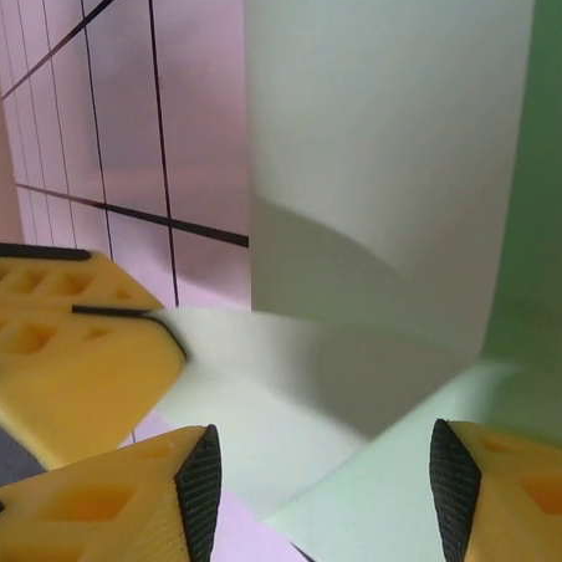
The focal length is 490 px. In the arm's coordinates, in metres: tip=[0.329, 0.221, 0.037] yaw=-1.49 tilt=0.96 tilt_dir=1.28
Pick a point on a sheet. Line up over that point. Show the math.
Sheet: pixel (377, 152)
Going straight down, the gripper lands at: (420, 410)
Offset right in the picture: about -0.012 m
Offset up in the picture: about 0.056 m
Picture right, in the arm's axes = (cos(yaw), sin(yaw)) = (cos(-1.49), sin(-1.49)) = (0.081, -0.997)
Picture up, in the arm's axes = (-sin(yaw), cos(yaw)) = (0.997, 0.081)
Move = offset right * picture right + offset up * picture up = -0.012 * (0.081, -0.997) + 0.056 * (0.997, 0.081) = (0.055, 0.017) m
New position = tip + move = (0.329, 0.221) + (0.055, 0.017) = (0.384, 0.238) m
Length of the move = sqrt(0.055^2 + 0.017^2) = 0.058 m
Lined up before moving (within 0.02 m)? 0.058 >= 0.02, so no
